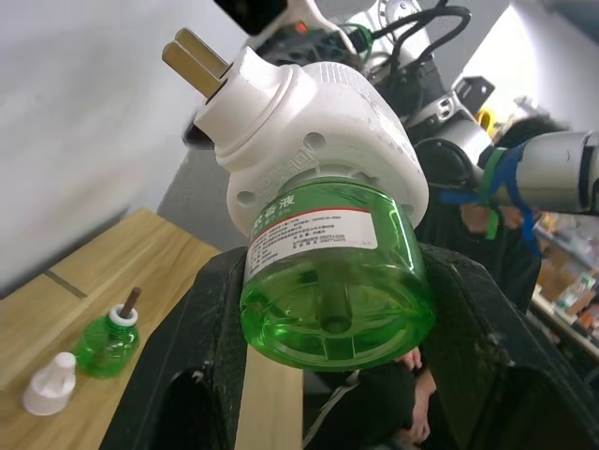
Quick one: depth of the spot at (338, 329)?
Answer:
7.8 centimeters
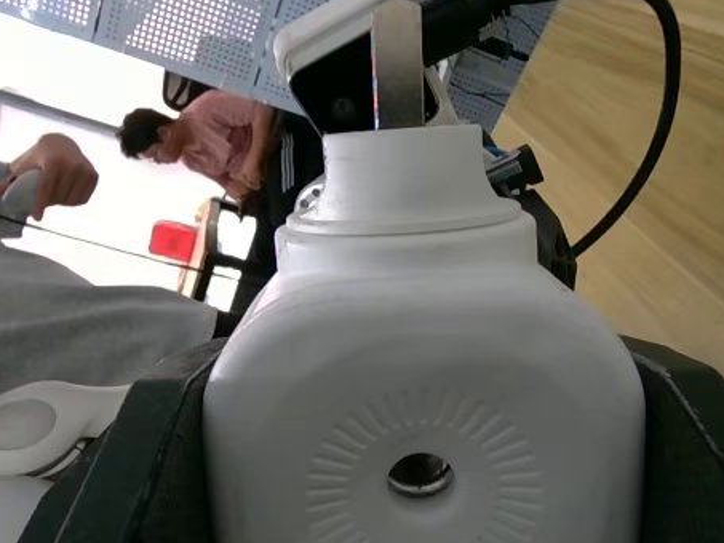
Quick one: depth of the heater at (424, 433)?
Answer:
7.7 centimeters
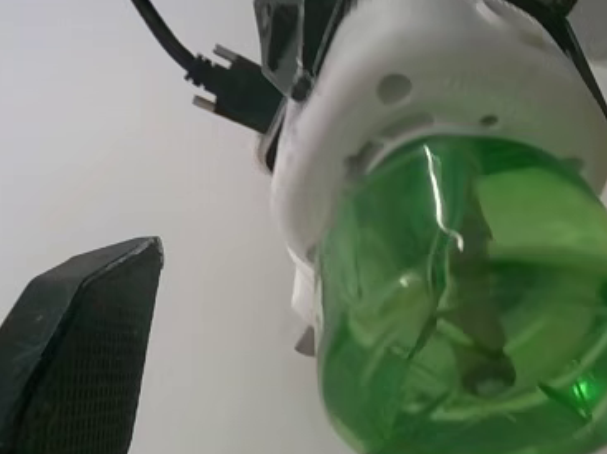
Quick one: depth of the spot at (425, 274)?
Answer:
8.1 centimeters
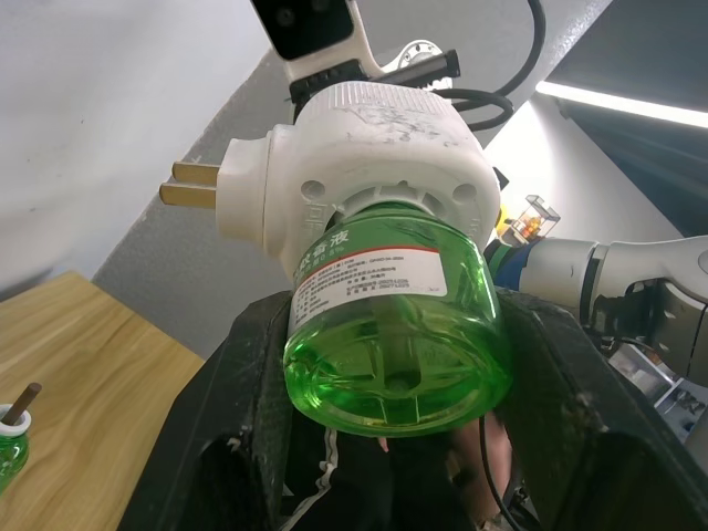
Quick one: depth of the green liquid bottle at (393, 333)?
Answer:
7.0 centimeters
